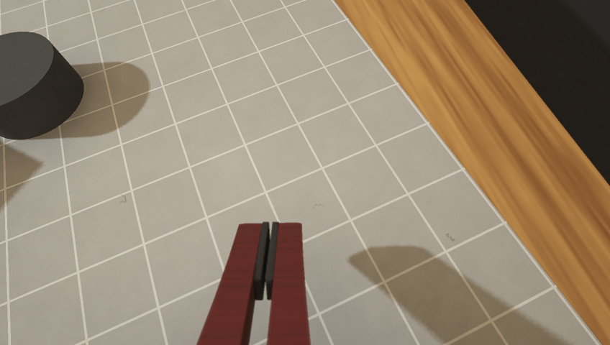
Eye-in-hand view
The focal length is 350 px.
**Question:** Should the arm shift up or down, in the image from its camera, to be aimed at the cap?
**Answer:** up

**Question:** I'm aiming for the cap: left or right from here?
**Answer:** left

**Question:** From the wrist camera, does the surface at (x=199, y=103) show up left or right of the gripper?
**Answer:** left

**Question:** So is the surface at (x=242, y=180) left of the fingers, or right of them?
**Answer:** left

**Question:** What is the depth gap between the gripper fingertips and the cap, along the approach direction only? Roughly is fine.
**Answer:** about 58 mm

**Question:** How far off are the gripper fingertips from the surface at (x=224, y=118)? Roughly is fine.
**Answer:** about 70 mm

